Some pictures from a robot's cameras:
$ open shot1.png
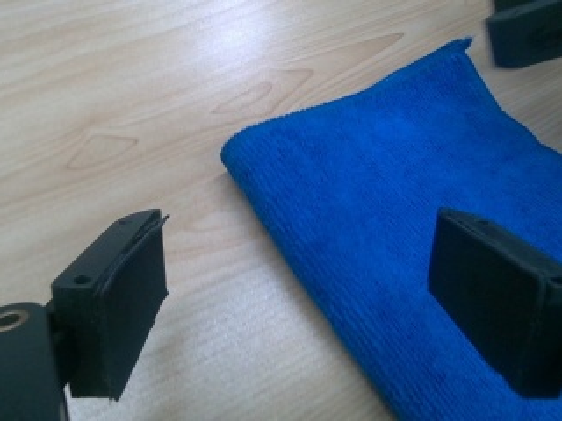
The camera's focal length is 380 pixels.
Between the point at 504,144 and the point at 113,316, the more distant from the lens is the point at 504,144.
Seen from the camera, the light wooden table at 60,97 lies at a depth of 17.1 centimeters.
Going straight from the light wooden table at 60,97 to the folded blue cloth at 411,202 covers 16.6 centimeters.
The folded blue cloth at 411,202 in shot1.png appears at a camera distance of 16.6 centimeters.
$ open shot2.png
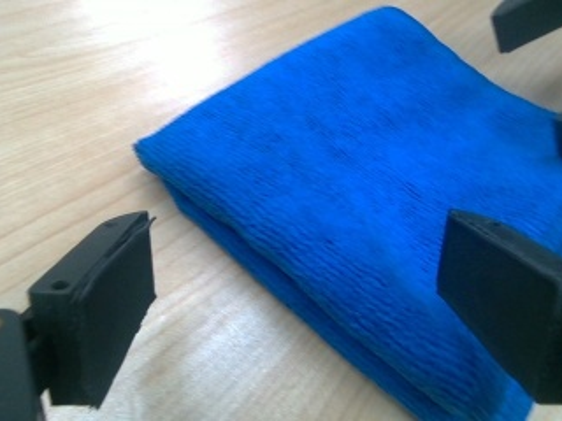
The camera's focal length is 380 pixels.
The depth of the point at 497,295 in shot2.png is 7.8 centimeters.
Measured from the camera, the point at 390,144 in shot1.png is 18.1 centimeters away.
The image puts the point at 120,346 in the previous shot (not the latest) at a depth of 7.0 centimeters.
